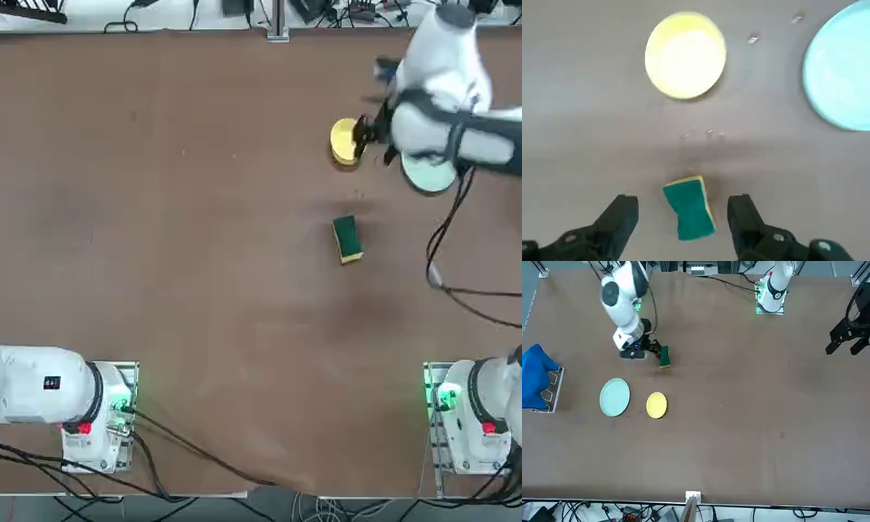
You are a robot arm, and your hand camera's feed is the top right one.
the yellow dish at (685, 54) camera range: 34.6 cm
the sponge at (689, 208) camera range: 35.8 cm
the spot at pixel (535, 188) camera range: 42.7 cm
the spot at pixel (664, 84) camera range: 33.7 cm
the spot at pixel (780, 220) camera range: 36.7 cm
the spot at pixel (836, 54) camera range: 31.7 cm
